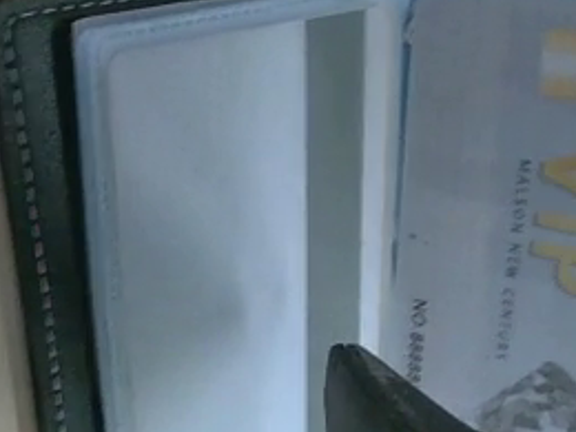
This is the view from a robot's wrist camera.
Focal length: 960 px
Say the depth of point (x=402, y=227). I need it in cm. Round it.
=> about 18 centimetres
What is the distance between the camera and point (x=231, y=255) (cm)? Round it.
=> about 16 centimetres
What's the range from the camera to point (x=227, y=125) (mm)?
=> about 155 millimetres
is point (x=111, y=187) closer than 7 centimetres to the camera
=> no
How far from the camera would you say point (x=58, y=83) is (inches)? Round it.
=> about 5 inches
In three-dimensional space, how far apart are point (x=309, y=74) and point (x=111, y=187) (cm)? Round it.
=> about 4 centimetres
